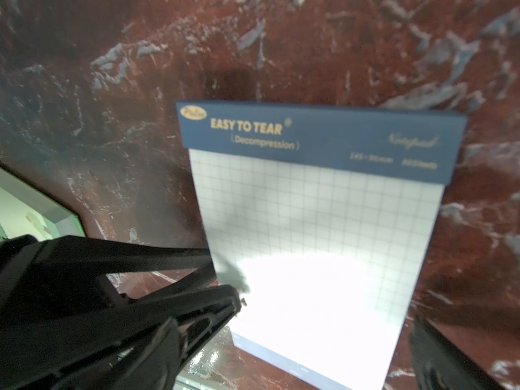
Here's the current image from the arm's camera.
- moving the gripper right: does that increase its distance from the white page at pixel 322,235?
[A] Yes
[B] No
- [B]
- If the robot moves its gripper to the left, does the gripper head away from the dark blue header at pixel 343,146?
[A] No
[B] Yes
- [B]
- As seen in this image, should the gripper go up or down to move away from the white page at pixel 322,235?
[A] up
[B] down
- [B]
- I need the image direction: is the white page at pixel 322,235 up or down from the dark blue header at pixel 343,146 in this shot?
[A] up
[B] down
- [B]
